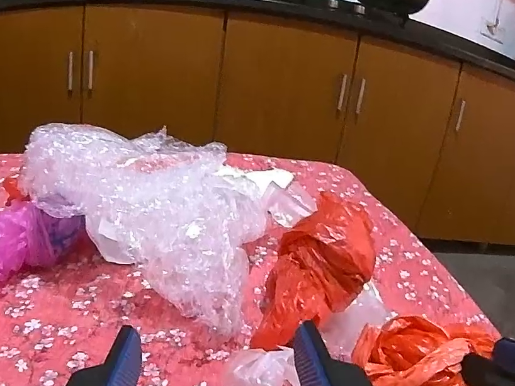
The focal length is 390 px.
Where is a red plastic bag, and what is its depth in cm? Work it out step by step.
Location: (323, 267)
Opposite edges: (275, 265), (358, 293)
Size in the image = √((358 - 275)² + (293 - 265)²) = 88 px
Real size ≈ 5.7 cm
Distance from the camera = focal length × real size / size in the image = 390 × 5.7 / 88 = 25.3 cm
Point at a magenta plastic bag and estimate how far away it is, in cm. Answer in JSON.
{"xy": [19, 236], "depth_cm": 25.6}
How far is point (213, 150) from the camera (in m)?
0.32
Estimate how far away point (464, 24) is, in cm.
137.4
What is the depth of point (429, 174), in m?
1.17
